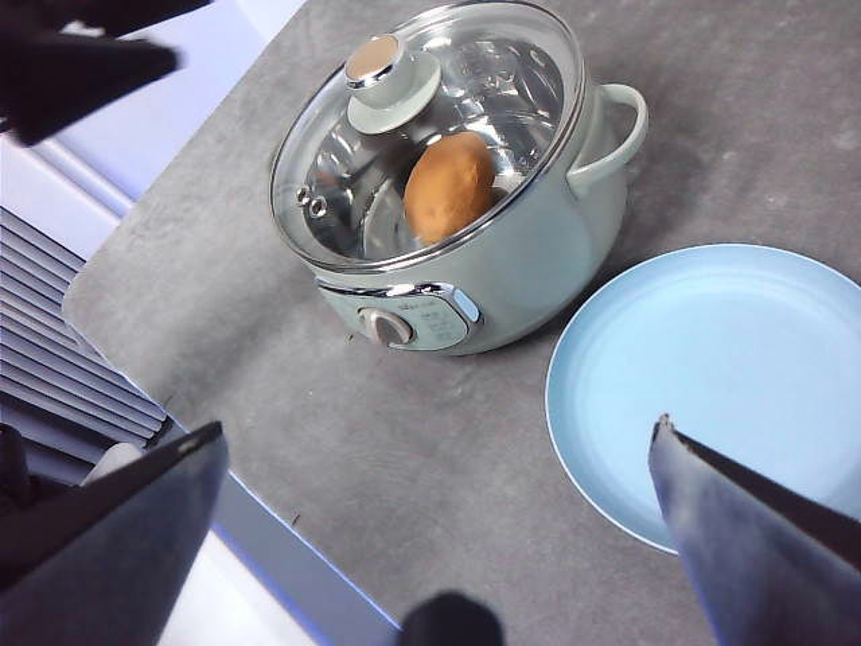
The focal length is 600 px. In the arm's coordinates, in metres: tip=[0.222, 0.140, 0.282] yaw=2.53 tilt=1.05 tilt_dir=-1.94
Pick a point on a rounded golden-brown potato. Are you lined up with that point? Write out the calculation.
Rounded golden-brown potato: pixel (447, 195)
Where the gripper would land if it went straight down: (624, 637)
Gap right in the picture ≈ -0.062 m
Gap up in the picture ≈ 0.268 m
Picture right, in the arm's axes = (cos(yaw), sin(yaw)) = (cos(2.53), sin(2.53)) = (-0.819, 0.574)
Picture up, in the arm's axes = (-sin(yaw), cos(yaw)) = (-0.574, -0.819)
Move = gap right * picture right + gap up * picture up = -0.062 * (-0.819, 0.574) + 0.268 * (-0.574, -0.819) = (-0.103, -0.255) m
Target = tip + move = (0.222, 0.140) + (-0.103, -0.255) = (0.119, -0.115) m
Distance to move = sqrt((-0.103)^2 + (-0.255)^2) = 0.275 m
Lined up (within 0.02 m)? 0.275 >= 0.02, so no
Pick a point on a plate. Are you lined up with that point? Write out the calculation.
Plate: pixel (733, 339)
Where the gripper would land if it went straight down: (624, 637)
Gap right in the picture ≈ 0.098 m
Gap up in the picture ≈ 0.162 m
Picture right, in the arm's axes = (cos(yaw), sin(yaw)) = (cos(2.53), sin(2.53)) = (-0.819, 0.574)
Picture up, in the arm's axes = (-sin(yaw), cos(yaw)) = (-0.574, -0.819)
Move = gap right * picture right + gap up * picture up = 0.098 * (-0.819, 0.574) + 0.162 * (-0.574, -0.819) = (-0.173, -0.076) m
Target = tip + move = (0.222, 0.140) + (-0.173, -0.076) = (0.049, 0.064) m
Distance to move = sqrt((-0.173)^2 + (-0.076)^2) = 0.189 m
Lined up (within 0.02 m)? 0.189 >= 0.02, so no
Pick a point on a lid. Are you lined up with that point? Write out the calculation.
Lid: pixel (491, 70)
Where the gripper would land if it went straight down: (624, 637)
Gap right in the picture ≈ -0.018 m
Gap up in the picture ≈ 0.366 m
Picture right, in the arm's axes = (cos(yaw), sin(yaw)) = (cos(2.53), sin(2.53)) = (-0.819, 0.574)
Picture up, in the arm's axes = (-sin(yaw), cos(yaw)) = (-0.574, -0.819)
Move = gap right * picture right + gap up * picture up = -0.018 * (-0.819, 0.574) + 0.366 * (-0.574, -0.819) = (-0.195, -0.310) m
Target = tip + move = (0.222, 0.140) + (-0.195, -0.310) = (0.027, -0.170) m
Distance to move = sqrt((-0.195)^2 + (-0.310)^2) = 0.366 m
Lined up (within 0.02 m)? 0.366 >= 0.02, so no
